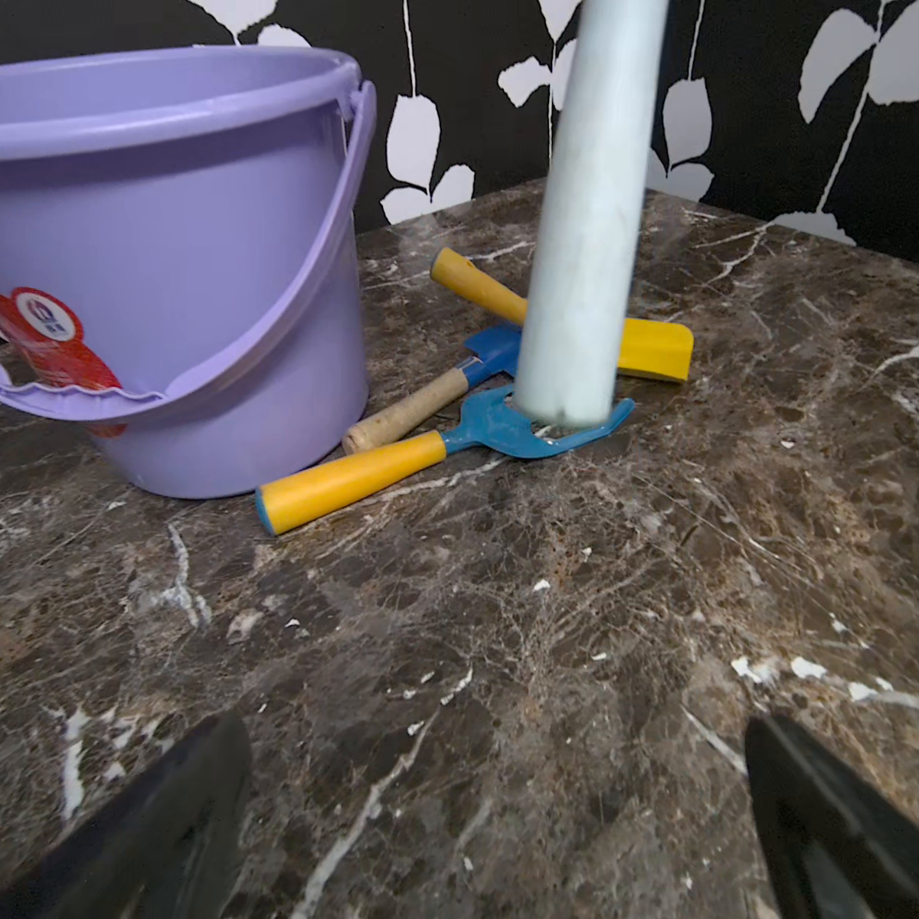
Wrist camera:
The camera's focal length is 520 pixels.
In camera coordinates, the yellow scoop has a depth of 36 cm.
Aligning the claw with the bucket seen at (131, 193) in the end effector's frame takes 12 cm left and 8 cm up.
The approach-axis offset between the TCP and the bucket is 13 cm.
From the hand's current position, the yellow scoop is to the right.
